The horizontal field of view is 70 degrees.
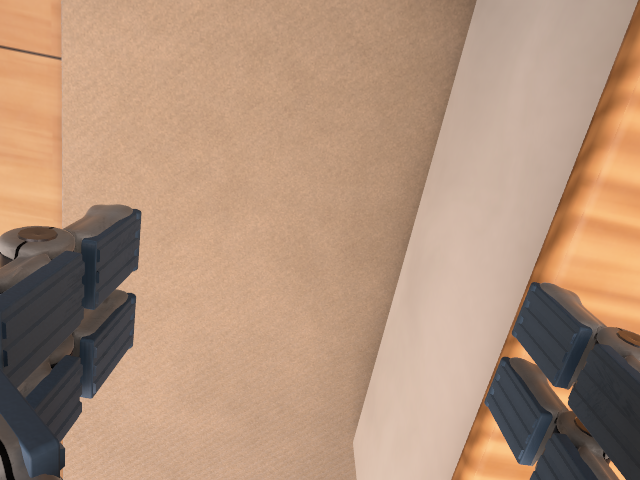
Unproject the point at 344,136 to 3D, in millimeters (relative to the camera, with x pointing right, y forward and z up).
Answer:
(58, 1077, 244)

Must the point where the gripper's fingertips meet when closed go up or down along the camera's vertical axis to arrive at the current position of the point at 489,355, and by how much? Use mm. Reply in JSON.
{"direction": "down", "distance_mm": 129}

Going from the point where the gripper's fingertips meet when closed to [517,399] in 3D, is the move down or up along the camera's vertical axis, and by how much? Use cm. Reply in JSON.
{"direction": "down", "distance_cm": 2.5}

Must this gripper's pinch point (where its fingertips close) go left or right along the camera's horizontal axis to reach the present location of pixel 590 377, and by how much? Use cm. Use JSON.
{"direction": "right", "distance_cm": 6.3}

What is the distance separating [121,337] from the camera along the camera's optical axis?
0.136m

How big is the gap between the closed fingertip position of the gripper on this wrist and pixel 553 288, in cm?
6.9

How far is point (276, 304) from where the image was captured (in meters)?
1.232

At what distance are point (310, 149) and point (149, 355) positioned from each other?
73.4cm

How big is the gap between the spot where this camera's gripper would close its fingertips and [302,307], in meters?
1.101

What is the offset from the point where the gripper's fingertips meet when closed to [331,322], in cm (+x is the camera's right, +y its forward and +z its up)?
(2.9, 110.6, -20.3)

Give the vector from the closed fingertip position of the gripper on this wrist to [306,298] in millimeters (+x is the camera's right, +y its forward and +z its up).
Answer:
(-39, 1079, -134)

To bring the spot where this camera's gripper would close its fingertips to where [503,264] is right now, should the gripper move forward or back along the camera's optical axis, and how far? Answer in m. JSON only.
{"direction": "forward", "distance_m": 0.463}

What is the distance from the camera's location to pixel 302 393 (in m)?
1.336

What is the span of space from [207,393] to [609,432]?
1.353 meters

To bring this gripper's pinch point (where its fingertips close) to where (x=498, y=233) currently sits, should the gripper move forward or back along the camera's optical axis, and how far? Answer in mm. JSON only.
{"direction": "forward", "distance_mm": 493}

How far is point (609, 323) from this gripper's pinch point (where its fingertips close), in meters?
0.399

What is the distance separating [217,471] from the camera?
1437mm

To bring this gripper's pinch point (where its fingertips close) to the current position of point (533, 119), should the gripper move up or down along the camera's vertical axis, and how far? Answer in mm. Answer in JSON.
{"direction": "up", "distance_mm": 181}

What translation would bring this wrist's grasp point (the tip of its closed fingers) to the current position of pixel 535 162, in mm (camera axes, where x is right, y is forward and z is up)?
(269, 427, 121)

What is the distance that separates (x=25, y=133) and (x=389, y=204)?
89.1cm
